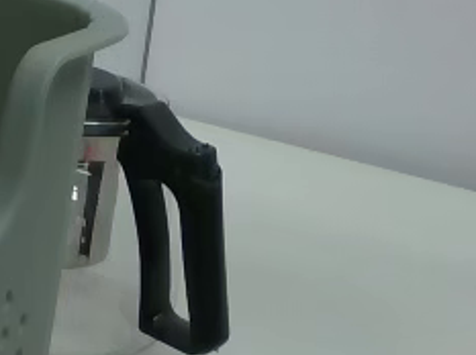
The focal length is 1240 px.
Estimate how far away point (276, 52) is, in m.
0.918
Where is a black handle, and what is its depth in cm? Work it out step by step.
Pixel: (160, 156)
Opposite edges: (162, 102), (193, 353)
Size in pixels = sqrt((193 - 162)^2 + (353 - 102)^2) = 253 px
Real size: about 10.9 cm
Distance from the camera = focal length * real size / size in pixels = 1240 * 10.9 / 253 = 53.4 cm
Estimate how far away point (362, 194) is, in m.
0.847
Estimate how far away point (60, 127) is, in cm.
29.7
